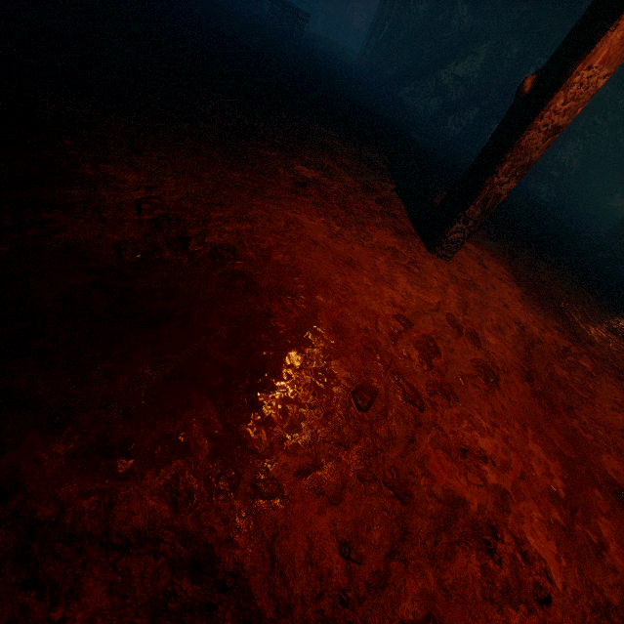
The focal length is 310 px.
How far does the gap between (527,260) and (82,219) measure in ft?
15.9

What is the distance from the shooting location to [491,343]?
233 cm

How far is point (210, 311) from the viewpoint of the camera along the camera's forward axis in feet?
4.58

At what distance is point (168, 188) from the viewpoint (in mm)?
1976

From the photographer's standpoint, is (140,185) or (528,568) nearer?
(528,568)

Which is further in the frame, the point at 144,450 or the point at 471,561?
the point at 471,561

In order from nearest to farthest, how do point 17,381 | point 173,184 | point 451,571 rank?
point 17,381 < point 451,571 < point 173,184

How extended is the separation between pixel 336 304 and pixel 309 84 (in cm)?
623

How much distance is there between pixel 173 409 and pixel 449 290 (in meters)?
2.33

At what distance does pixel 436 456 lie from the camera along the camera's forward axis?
4.66ft

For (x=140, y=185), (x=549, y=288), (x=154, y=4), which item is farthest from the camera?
(x=154, y=4)

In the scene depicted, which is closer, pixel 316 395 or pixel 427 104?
pixel 316 395

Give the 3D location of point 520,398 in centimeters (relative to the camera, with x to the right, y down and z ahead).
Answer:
(134, 56, 202)

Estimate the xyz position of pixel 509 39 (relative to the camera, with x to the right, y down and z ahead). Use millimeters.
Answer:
(5233, -7232, 8305)

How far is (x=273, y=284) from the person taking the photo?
5.34 ft

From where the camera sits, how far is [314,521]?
1043 millimetres

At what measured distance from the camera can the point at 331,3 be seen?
55.2 ft

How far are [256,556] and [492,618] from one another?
867 mm

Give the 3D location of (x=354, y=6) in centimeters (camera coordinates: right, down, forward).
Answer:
(237, -1690, 1731)

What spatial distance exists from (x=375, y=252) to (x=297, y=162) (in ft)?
4.81

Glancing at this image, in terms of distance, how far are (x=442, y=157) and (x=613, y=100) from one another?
4688 millimetres

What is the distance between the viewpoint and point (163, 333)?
51.0 inches

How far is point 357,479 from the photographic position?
1208 millimetres
